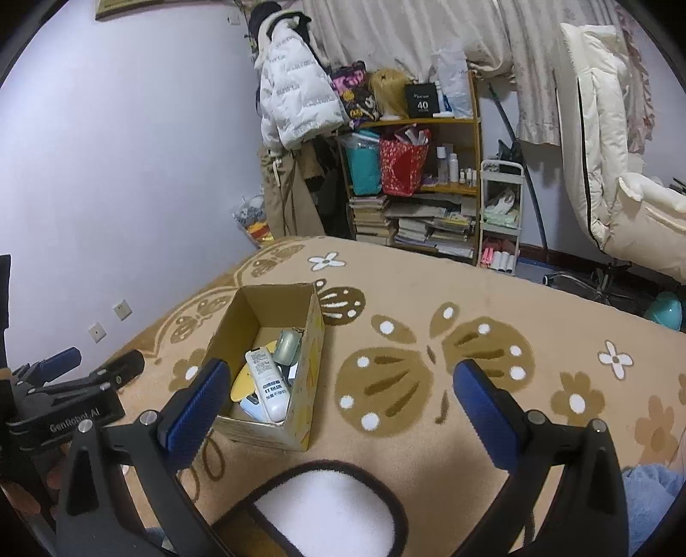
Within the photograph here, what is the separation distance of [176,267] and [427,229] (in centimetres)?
131.2

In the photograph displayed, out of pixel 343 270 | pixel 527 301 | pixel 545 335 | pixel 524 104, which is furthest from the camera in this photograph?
pixel 524 104

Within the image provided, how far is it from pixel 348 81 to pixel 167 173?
3.232 feet

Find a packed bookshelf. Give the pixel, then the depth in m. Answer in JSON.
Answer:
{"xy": [411, 180], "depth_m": 1.037}

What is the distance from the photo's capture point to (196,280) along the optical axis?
1.32 meters

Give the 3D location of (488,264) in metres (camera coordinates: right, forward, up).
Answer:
(0.685, 1.094, 0.092)

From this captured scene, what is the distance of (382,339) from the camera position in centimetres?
43.5

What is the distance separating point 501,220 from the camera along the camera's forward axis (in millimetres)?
939

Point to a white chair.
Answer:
(609, 171)

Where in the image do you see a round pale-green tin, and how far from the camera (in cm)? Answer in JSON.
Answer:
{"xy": [286, 346], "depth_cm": 35.4}

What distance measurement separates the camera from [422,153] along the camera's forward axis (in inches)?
37.66

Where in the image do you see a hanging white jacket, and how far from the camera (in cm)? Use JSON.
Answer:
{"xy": [296, 98], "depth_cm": 83.5}

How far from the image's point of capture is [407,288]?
52.9 centimetres

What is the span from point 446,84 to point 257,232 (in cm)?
121.2

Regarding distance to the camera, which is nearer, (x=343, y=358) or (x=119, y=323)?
(x=343, y=358)

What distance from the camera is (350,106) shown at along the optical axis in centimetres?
100.3

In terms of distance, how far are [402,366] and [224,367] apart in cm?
33.2

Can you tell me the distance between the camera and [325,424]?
332mm

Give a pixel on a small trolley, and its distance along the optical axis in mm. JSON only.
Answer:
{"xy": [499, 214], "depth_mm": 955}

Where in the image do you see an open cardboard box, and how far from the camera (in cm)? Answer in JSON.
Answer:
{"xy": [266, 308], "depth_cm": 46.5}

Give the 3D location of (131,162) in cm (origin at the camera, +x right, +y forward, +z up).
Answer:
(-101.9, 87.4, 59.4)

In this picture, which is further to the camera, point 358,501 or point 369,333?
point 369,333

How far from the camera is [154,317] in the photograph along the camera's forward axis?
1.15m
